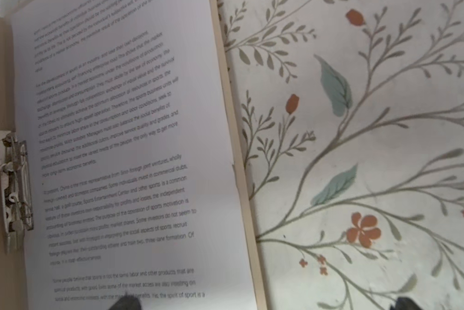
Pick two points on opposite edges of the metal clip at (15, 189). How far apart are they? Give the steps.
Physical span ≈ 9.5 cm
Endpoints: (11, 131), (20, 249)
Span in the image = √((20 − 11)² + (249 − 131)²) = 118 px
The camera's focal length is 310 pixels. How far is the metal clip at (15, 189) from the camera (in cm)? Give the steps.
Depth = focal length × physical span / span in the image = 310 × 9.5 / 118 = 25.0 cm
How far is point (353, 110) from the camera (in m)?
0.151
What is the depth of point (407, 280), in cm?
13.7
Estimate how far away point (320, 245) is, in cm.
15.4
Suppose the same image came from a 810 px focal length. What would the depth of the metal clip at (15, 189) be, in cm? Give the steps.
Depth = focal length × physical span / span in the image = 810 × 9.5 / 118 = 65.2 cm
